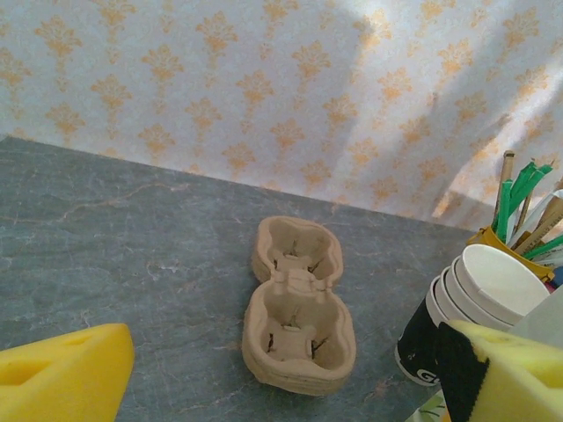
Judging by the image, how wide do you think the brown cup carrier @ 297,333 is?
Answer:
~10.2 cm
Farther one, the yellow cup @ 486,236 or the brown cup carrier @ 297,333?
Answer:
The yellow cup
